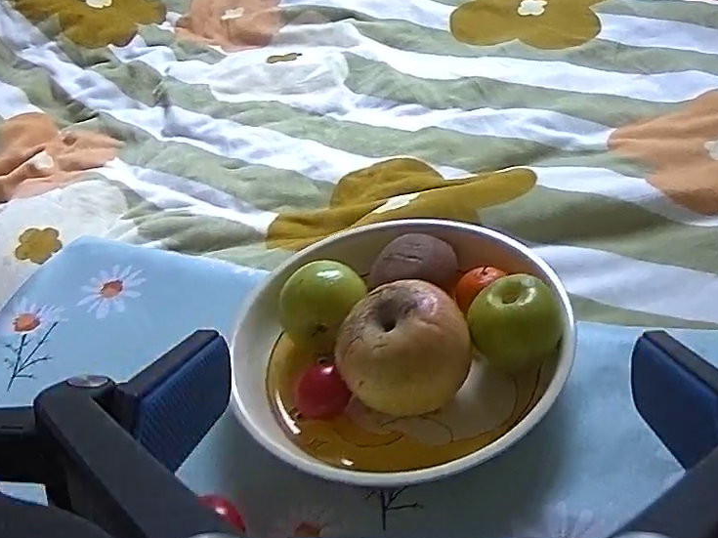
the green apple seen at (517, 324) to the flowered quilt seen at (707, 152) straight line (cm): 58
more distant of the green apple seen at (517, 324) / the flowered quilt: flowered quilt
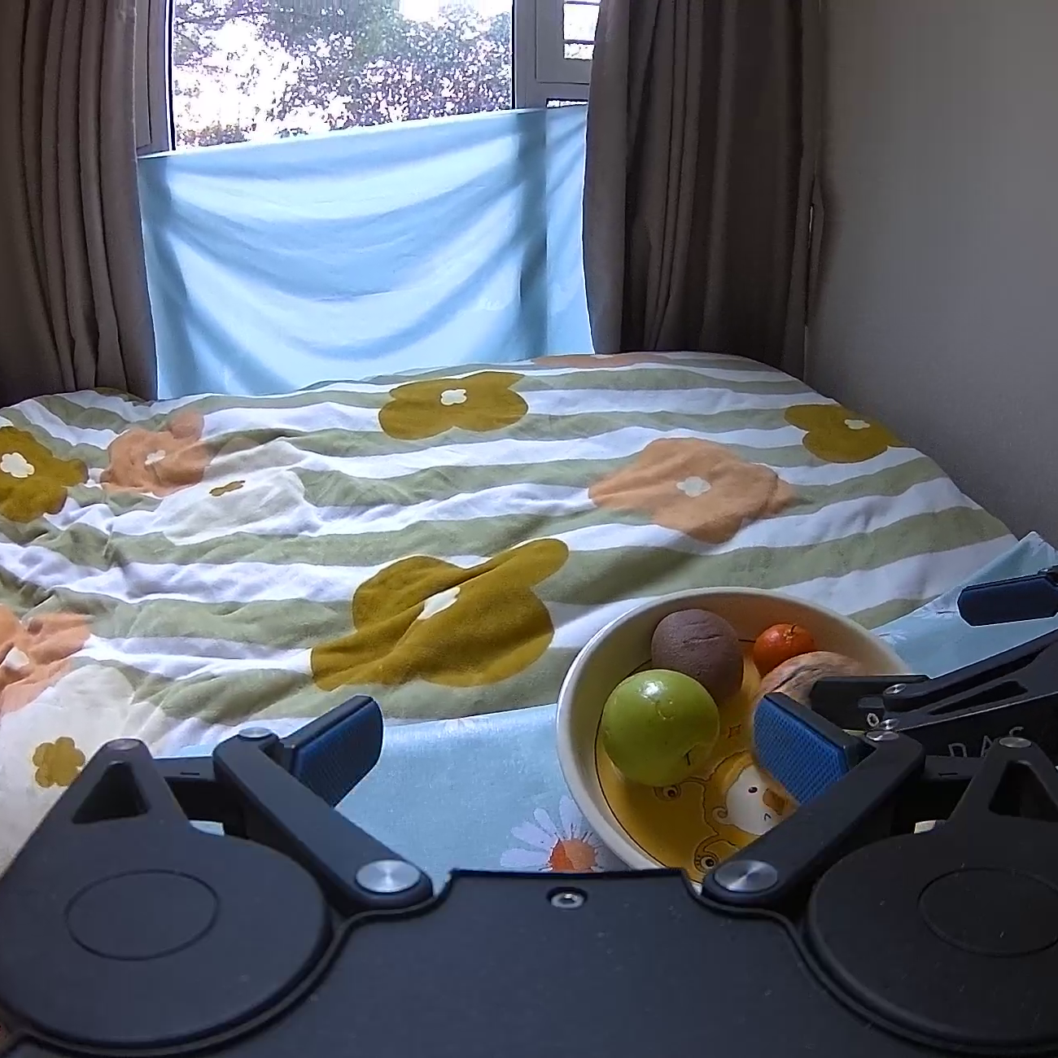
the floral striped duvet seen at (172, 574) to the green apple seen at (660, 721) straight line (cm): 73
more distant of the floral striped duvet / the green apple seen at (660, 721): floral striped duvet
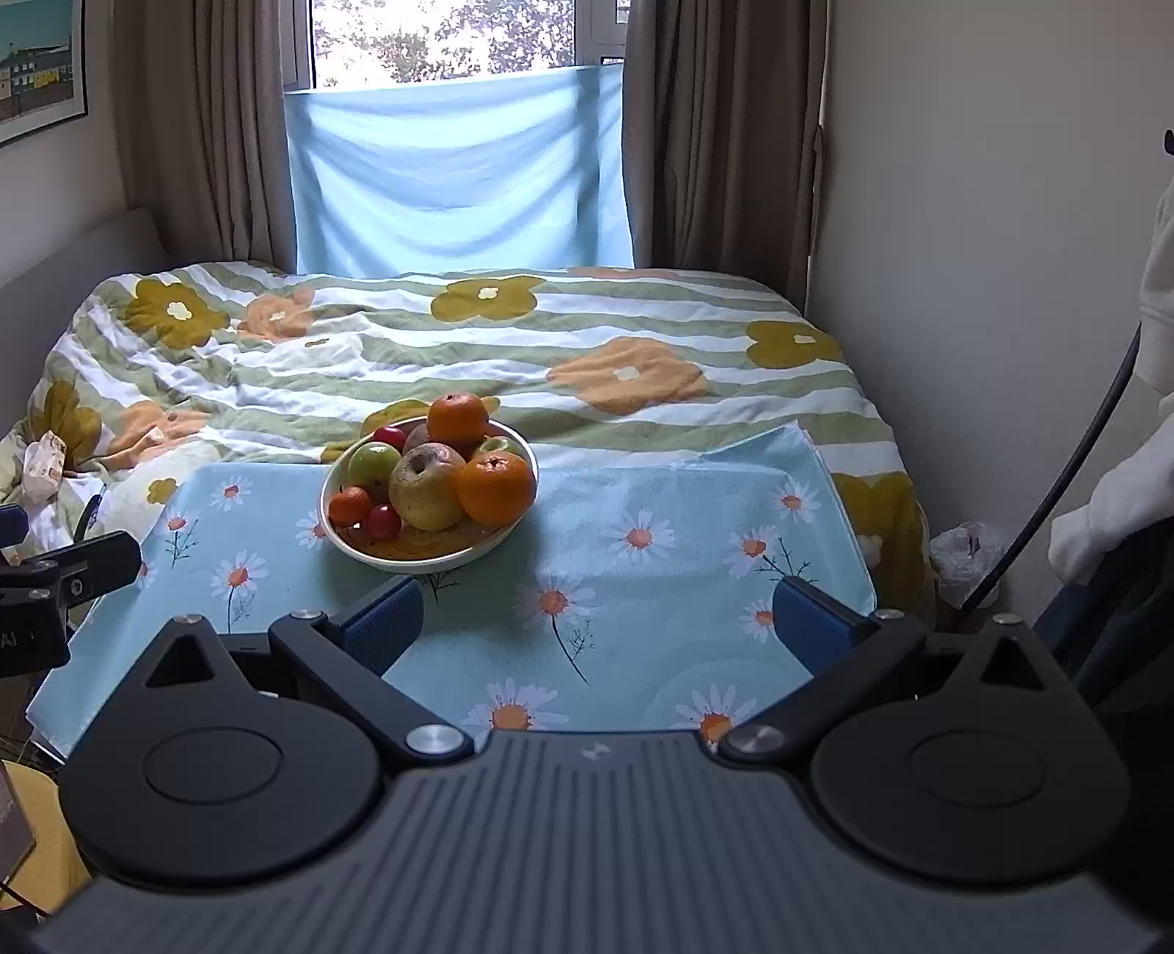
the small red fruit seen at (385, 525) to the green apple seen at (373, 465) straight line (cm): 6
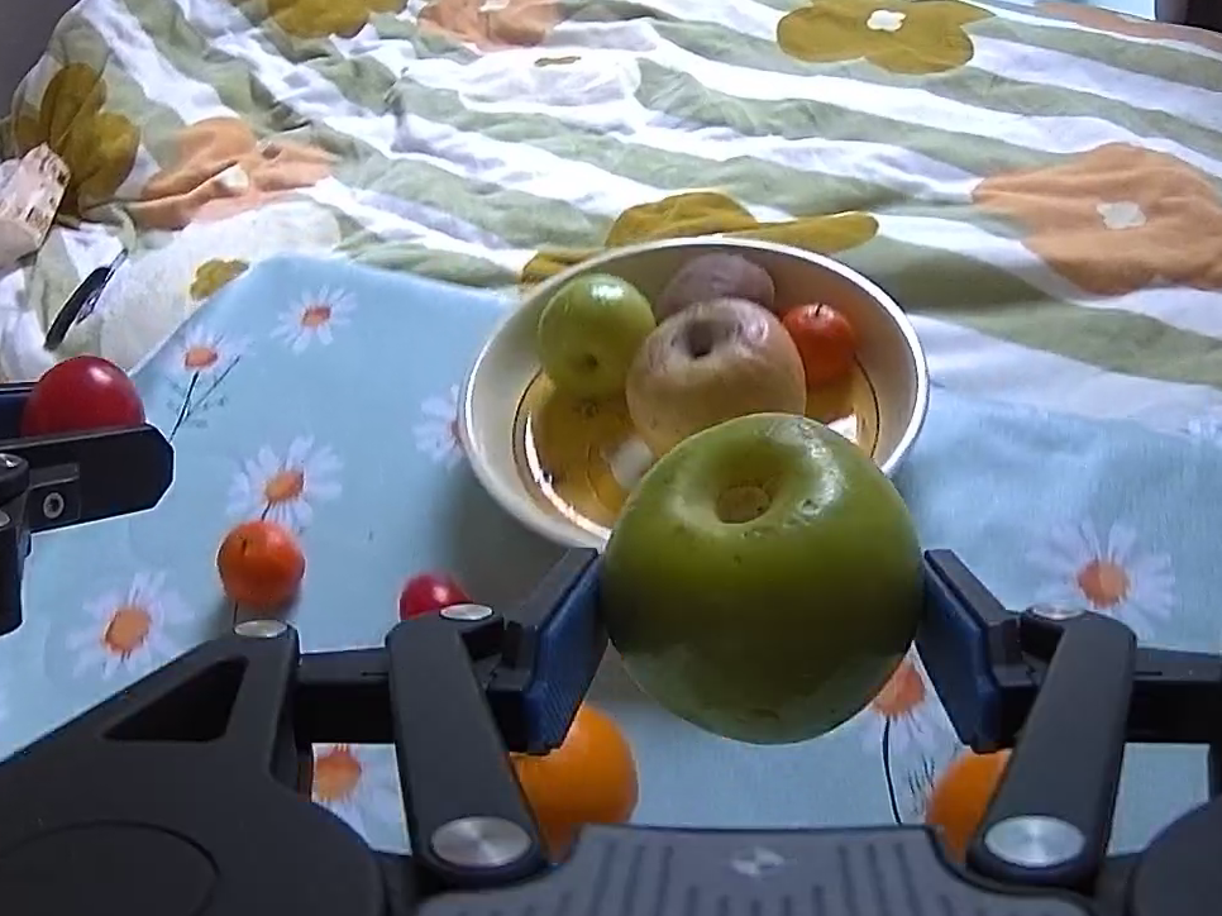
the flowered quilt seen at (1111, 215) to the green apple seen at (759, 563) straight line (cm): 82
